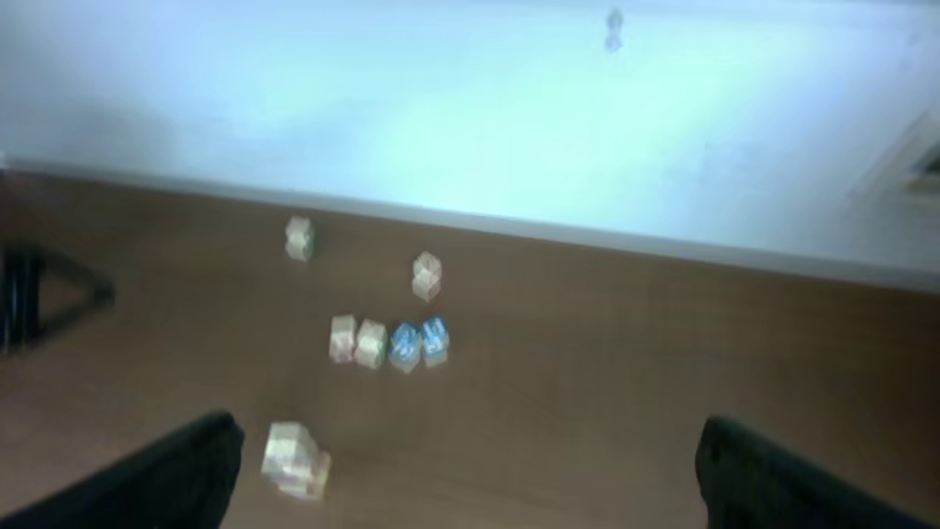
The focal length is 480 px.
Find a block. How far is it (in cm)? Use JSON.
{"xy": [370, 338], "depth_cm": 62.5}
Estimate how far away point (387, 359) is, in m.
0.641
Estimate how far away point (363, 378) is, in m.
0.626
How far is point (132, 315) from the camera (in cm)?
69.1
